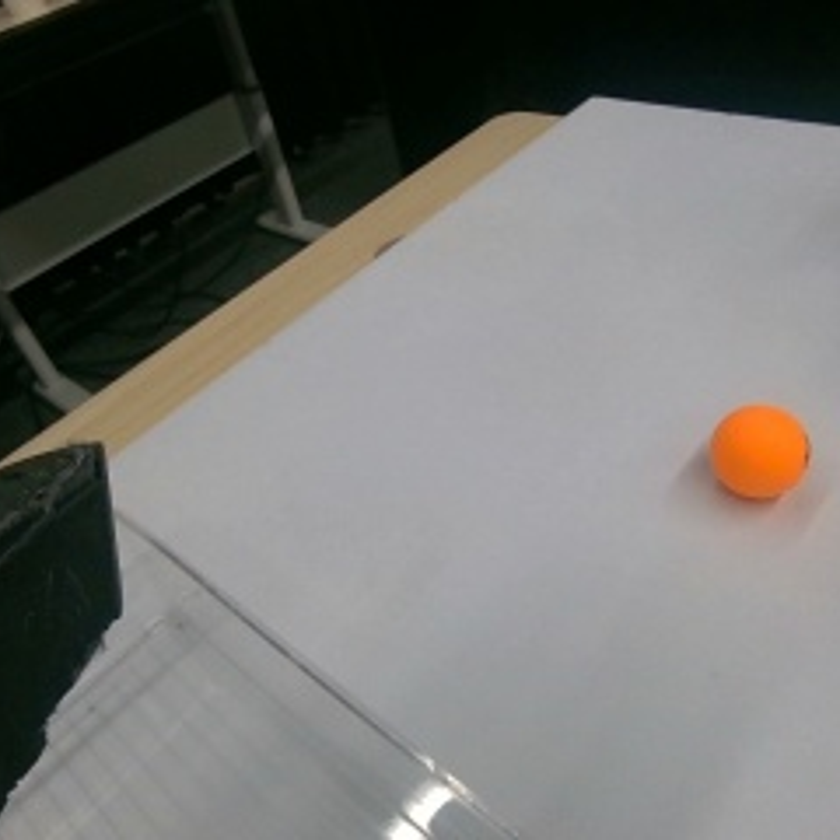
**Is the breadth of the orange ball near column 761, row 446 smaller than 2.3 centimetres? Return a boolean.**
false

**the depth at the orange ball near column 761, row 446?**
~31.6 centimetres

